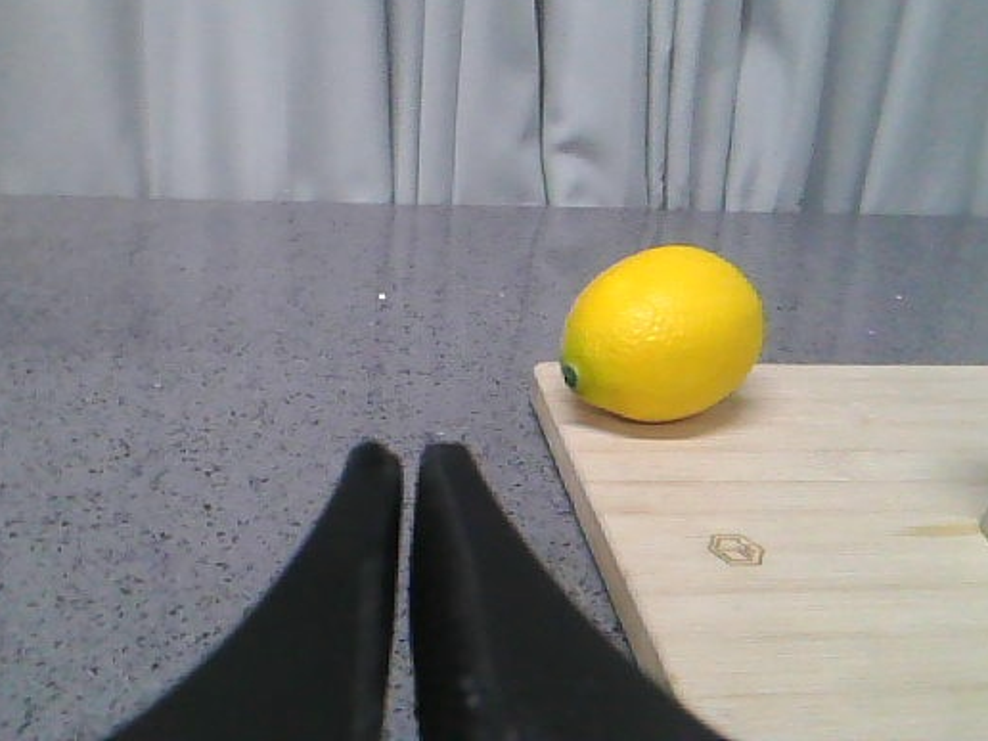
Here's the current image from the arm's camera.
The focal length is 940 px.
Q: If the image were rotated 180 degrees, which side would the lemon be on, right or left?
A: left
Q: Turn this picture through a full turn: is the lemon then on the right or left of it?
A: right
